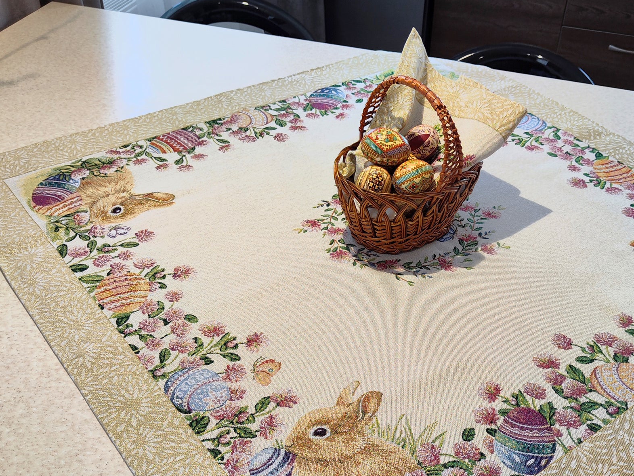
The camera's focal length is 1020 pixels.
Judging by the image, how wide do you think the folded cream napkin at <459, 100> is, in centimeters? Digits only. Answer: 23.6
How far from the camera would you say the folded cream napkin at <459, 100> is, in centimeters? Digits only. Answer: 166.9
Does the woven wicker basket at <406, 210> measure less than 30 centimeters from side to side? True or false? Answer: true
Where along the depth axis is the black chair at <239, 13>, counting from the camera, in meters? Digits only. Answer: 2.356
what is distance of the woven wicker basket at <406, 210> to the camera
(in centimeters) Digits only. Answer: 151.6
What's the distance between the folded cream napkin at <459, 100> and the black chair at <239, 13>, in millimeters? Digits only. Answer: 895
